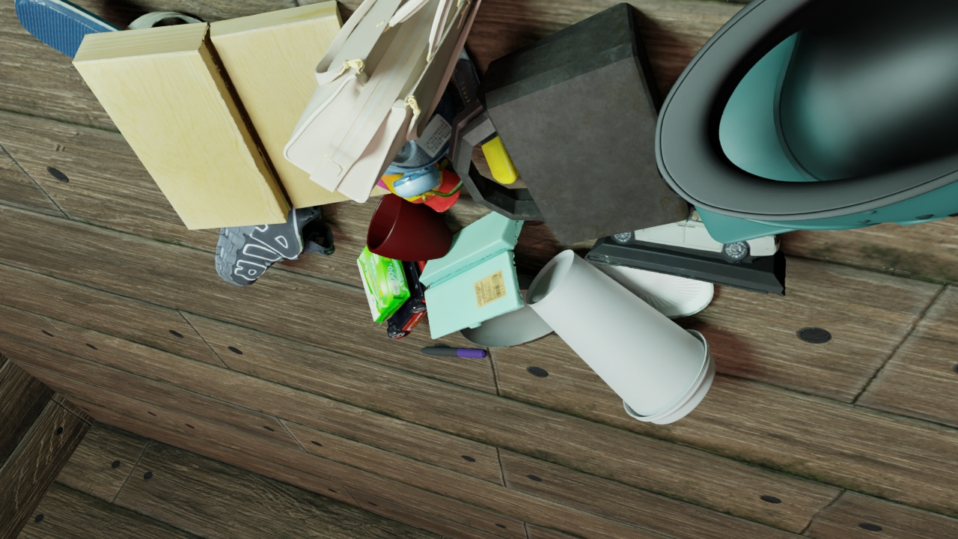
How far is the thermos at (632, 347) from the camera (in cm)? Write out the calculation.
Edges: (531, 284), (704, 396)
True size across the view: about 24.8 cm
Size in the image = sqrt((704 - 531)^2 + (396 - 284)^2) = 206 px
Focal length: about 690 px
Depth = focal length * true size / size in the image = 690 * 24.8 / 206 = 83.1 cm
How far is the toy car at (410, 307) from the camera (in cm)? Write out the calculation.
Edges: (419, 262), (399, 339)
True size across the view: about 11.6 cm
Size in the image = sqrt((419 - 399)^2 + (339 - 262)^2) = 80 px
Depth = focal length * true size / size in the image = 690 * 11.6 / 80 = 100.0 cm
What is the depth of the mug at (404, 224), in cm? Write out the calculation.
Edges: (371, 219), (451, 246)
True size across the view: about 10.6 cm
Size in the image = sqrt((451 - 371)^2 + (246 - 219)^2) = 84 px
Depth = focal length * true size / size in the image = 690 * 10.6 / 84 = 87.1 cm
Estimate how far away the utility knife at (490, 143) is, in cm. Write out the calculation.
Edges: (459, 53), (511, 184)
True size across the view: about 14.1 cm
Size in the image = sqrt((511 - 459)^2 + (184 - 53)^2) = 141 px
Depth = focal length * true size / size in the image = 690 * 14.1 / 141 = 69.0 cm
